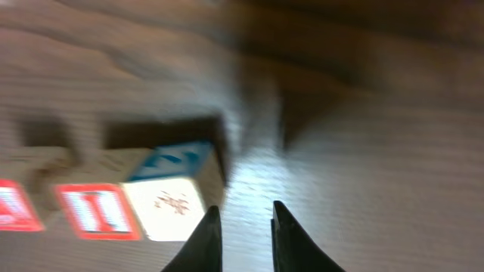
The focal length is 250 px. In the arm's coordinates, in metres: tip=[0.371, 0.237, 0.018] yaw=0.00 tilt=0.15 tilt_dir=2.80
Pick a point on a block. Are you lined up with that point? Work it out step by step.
Block: pixel (174, 187)
Going straight down, the gripper lands at: (247, 185)
Gap right in the image ≈ -0.025 m
Gap up in the image ≈ 0.015 m
Image right, in the arm's axes = (cos(yaw), sin(yaw)) = (cos(0.00), sin(0.00)) = (1.000, 0.000)
Image up, in the arm's axes = (-sin(yaw), cos(yaw)) = (0.000, 1.000)
Move = gap right · image right + gap up · image up = -0.025 · (1.000, 0.000) + 0.015 · (0.000, 1.000) = (-0.025, 0.015) m
Goal = tip + move = (0.371, 0.237) + (-0.025, 0.015) = (0.346, 0.252) m
Distance to move = √((-0.025)² + 0.015²) = 0.029 m
Lined up (within 0.02 m)? 0.029 ≥ 0.02, so no
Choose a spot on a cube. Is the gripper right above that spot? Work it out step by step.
Cube: pixel (96, 208)
Going straight down, the gripper lands at: (247, 185)
Gap right in the image ≈ -0.060 m
Gap up in the image ≈ 0.002 m
Image right, in the arm's axes = (cos(yaw), sin(yaw)) = (cos(0.00), sin(0.00)) = (1.000, 0.000)
Image up, in the arm's axes = (-sin(yaw), cos(yaw)) = (0.000, 1.000)
Move = gap right · image right + gap up · image up = -0.060 · (1.000, 0.000) + 0.002 · (0.000, 1.000) = (-0.060, 0.002) m
Goal = tip + move = (0.371, 0.237) + (-0.060, 0.002) = (0.311, 0.239) m
Distance to move = √((-0.060)² + 0.002²) = 0.060 m
Lined up (within 0.02 m)? 0.060 ≥ 0.02, so no
